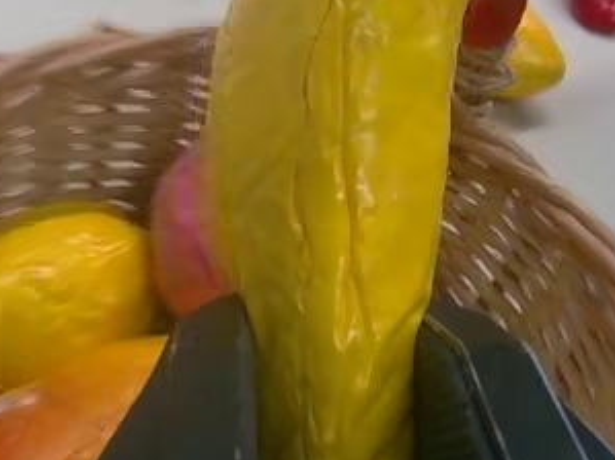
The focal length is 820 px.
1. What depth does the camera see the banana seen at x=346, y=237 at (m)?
about 0.081 meters
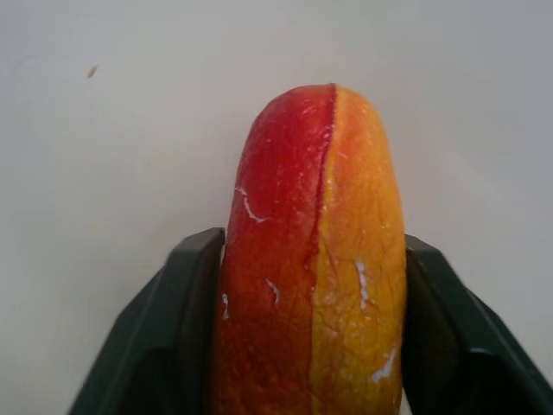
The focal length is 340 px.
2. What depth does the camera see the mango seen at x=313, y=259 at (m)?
about 0.062 meters
